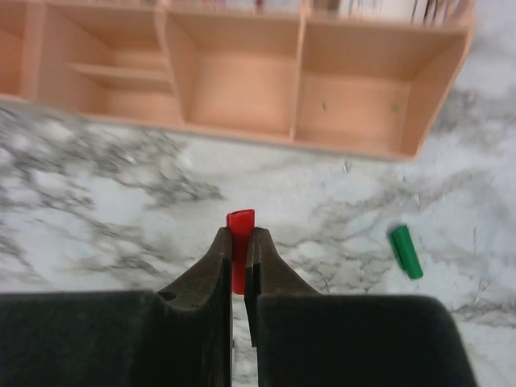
1. Compute the real length of the green cap near [405, 252].
42 mm.
2. Tell me how wide the green cap near [405, 252] is.
16 mm.
3. Need the farther of the red cap near [239, 219] and the green cap near [405, 252] from the camera.
The green cap.
